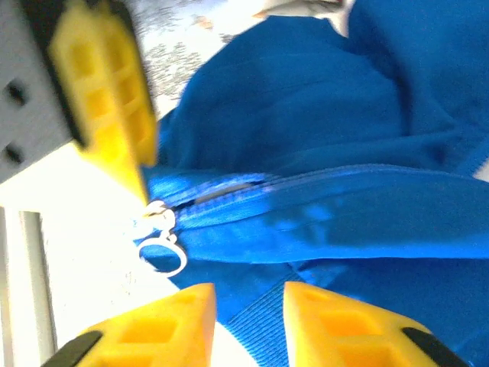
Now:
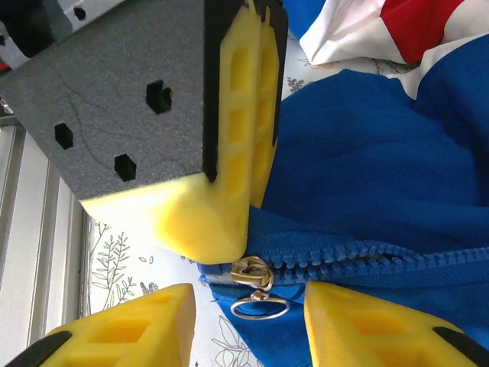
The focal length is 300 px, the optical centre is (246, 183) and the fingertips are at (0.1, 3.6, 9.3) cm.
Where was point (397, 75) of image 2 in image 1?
[329, 14]
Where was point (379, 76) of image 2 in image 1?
[307, 18]
